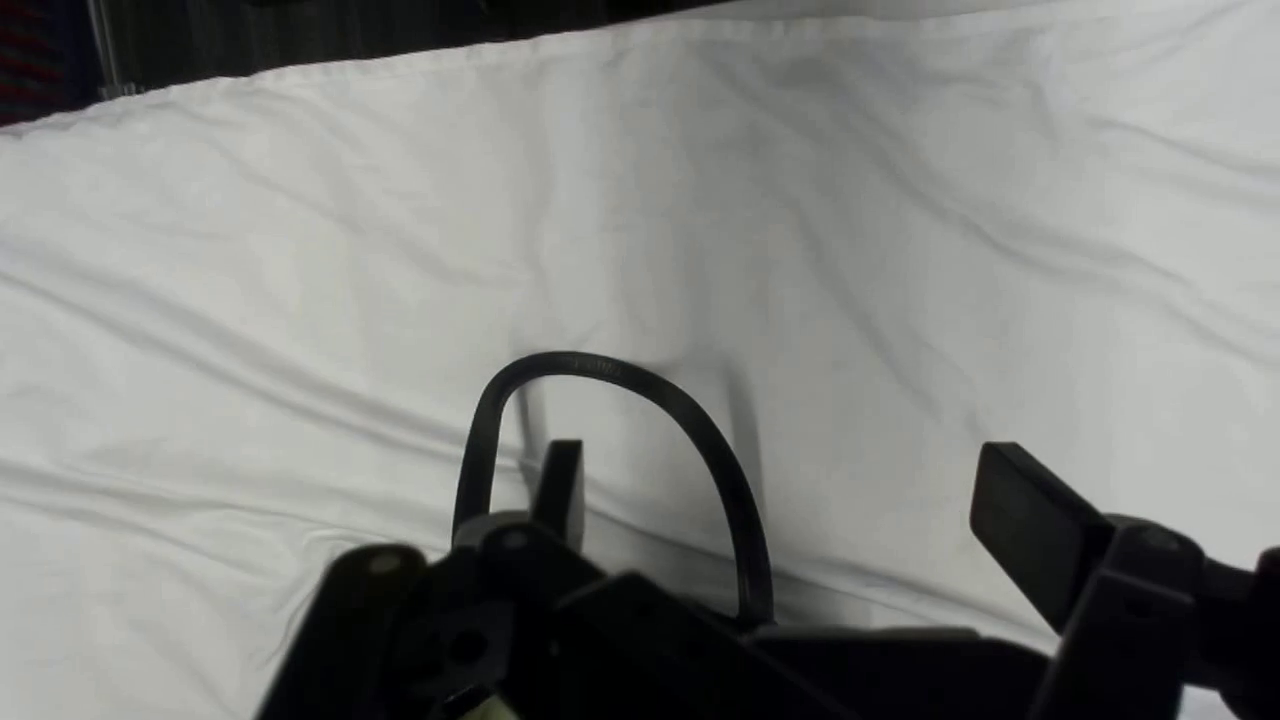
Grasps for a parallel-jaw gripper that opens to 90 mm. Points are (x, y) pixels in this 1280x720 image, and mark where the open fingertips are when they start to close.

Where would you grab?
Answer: [[702, 523], [773, 485]]

